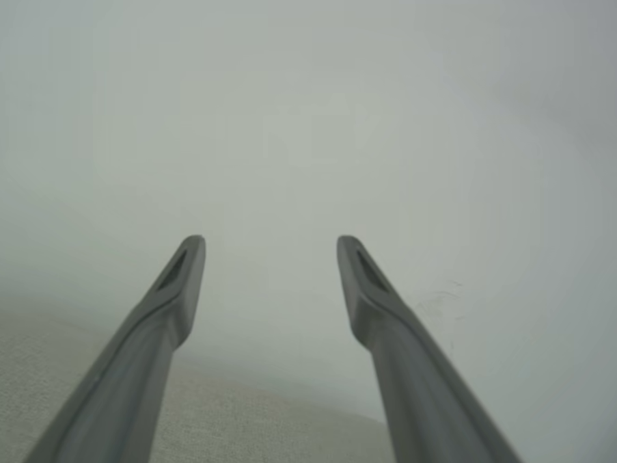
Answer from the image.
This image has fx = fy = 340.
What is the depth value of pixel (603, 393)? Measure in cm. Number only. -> 68
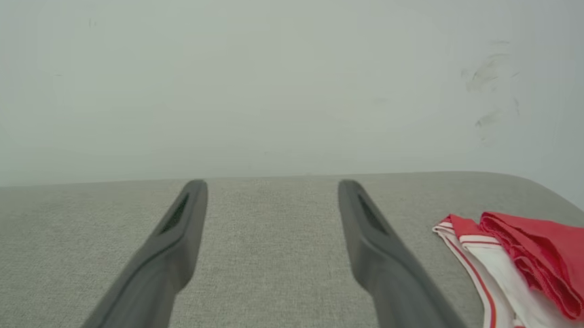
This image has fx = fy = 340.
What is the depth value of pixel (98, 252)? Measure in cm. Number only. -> 34
